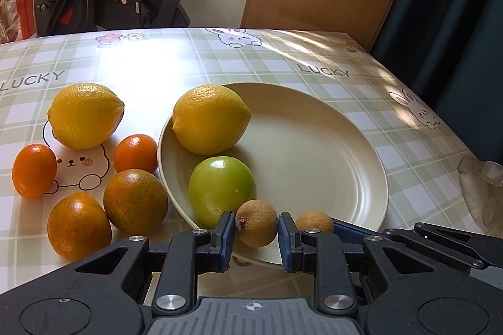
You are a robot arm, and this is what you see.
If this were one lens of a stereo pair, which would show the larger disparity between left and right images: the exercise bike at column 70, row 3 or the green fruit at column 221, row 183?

The green fruit

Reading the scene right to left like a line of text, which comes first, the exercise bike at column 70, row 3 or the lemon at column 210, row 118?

The lemon

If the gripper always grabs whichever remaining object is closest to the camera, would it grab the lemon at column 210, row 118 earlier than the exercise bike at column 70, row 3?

Yes

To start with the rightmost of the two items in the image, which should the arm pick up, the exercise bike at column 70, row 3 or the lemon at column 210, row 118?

The lemon

